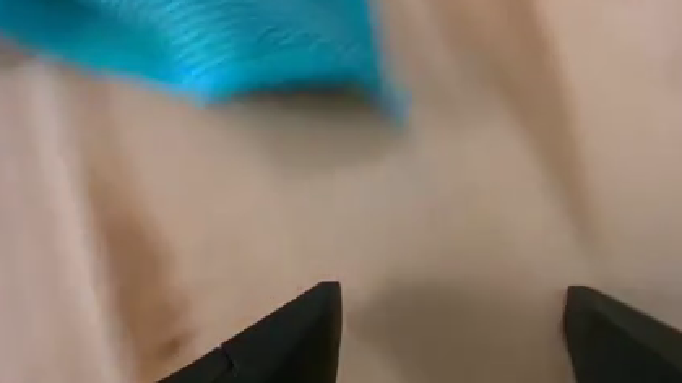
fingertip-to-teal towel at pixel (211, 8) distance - 8.6 cm
